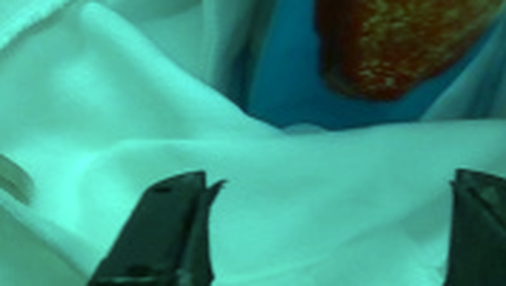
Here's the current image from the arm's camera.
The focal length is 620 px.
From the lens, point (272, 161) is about 0.156 m away.
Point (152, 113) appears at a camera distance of 0.171 m.
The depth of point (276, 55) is 0.169 m.
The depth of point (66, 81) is 0.177 m.
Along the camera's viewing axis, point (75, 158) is 0.174 m out.
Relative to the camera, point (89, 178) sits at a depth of 0.171 m.
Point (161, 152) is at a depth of 0.165 m.
